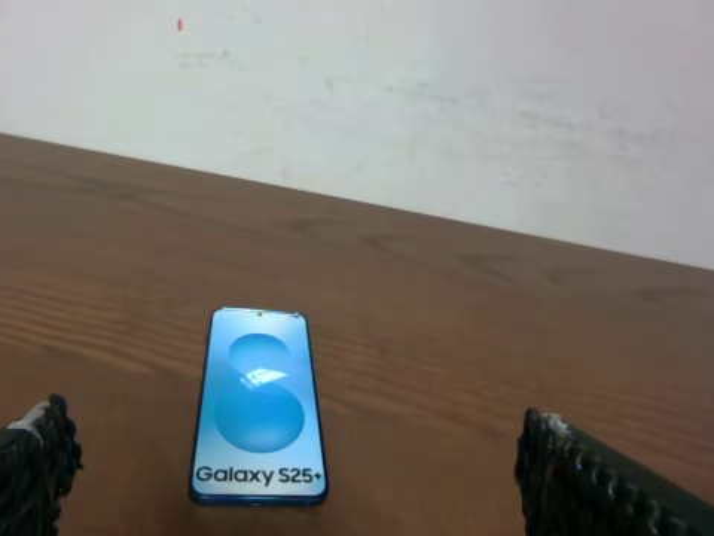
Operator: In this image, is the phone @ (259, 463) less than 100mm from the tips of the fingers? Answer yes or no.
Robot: no
